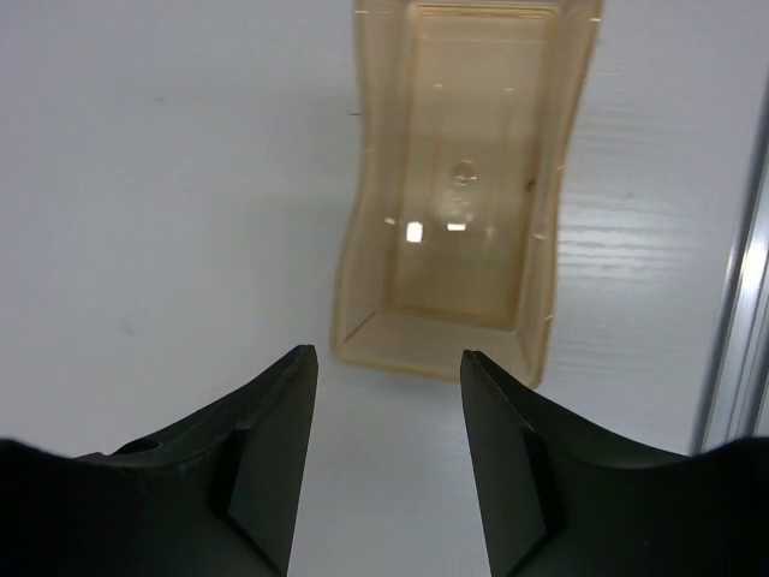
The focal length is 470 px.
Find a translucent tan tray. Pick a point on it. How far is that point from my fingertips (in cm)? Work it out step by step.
Where the fingertips would meet: pixel (384, 363), depth ≈ 14.9 cm
Translucent tan tray: pixel (471, 84), depth ≈ 21.4 cm
Ahead = object depth - fingertip depth = 21.4 - 14.9 = 6.5 cm
Right of the fingertips ≈ 3.8 cm
Down from the fingertips ≈ -11.7 cm
Straight-line distance = √(ahead² + right² + down²) = √(6.5² + 3.8² + (-11.7)²) = 13.9 cm
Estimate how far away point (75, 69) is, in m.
0.250
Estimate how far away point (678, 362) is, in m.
0.220
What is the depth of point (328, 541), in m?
0.275
